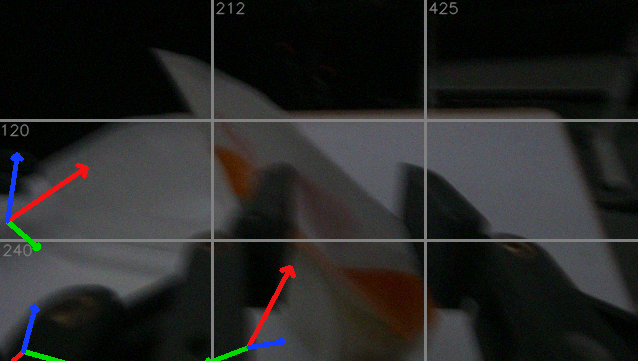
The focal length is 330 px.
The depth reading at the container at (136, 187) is 34.6 cm.
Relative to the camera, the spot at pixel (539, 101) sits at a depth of 163.3 cm.
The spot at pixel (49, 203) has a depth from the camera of 48.0 cm.
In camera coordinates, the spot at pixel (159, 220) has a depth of 29.0 cm.
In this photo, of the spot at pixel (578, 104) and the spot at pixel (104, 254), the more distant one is the spot at pixel (578, 104).
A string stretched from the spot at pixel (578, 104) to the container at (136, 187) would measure 189.5 cm.
